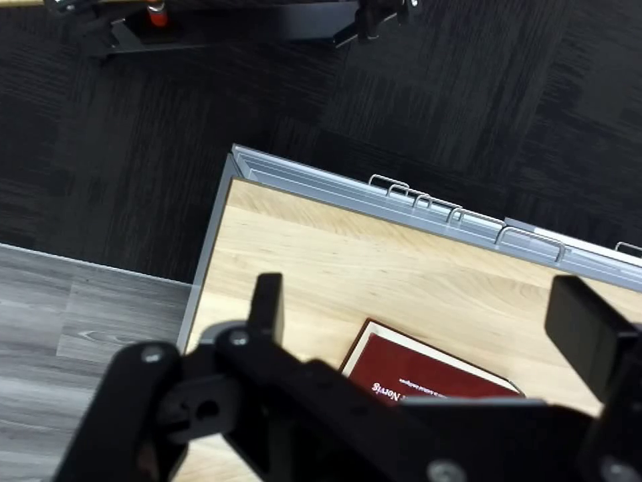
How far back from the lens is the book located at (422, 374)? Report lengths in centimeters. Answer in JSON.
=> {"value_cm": 49.1}
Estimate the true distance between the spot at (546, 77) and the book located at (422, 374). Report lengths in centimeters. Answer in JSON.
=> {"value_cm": 121.8}
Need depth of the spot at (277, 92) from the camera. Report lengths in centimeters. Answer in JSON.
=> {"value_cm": 125.6}
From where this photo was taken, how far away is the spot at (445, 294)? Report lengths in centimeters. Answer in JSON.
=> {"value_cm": 51.7}
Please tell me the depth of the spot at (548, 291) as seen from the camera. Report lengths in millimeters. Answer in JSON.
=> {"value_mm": 543}
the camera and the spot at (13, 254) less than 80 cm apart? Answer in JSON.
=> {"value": false}
